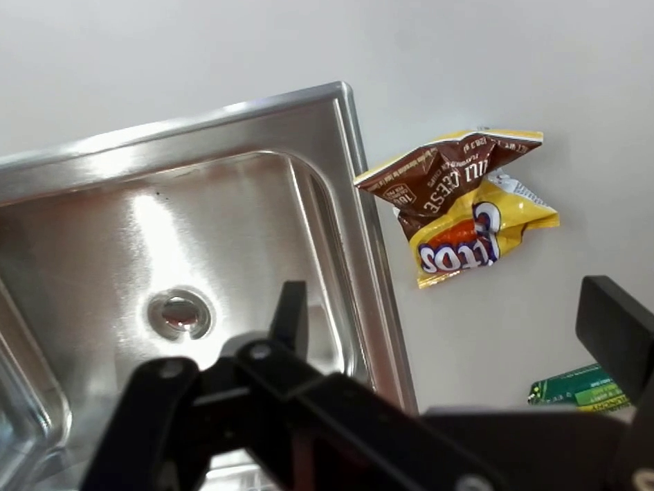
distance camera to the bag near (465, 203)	32.5 cm
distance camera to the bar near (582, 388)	43.1 cm
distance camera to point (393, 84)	34.7 cm
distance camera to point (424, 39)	33.5 cm
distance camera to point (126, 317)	54.8 cm
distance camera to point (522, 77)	34.0 cm
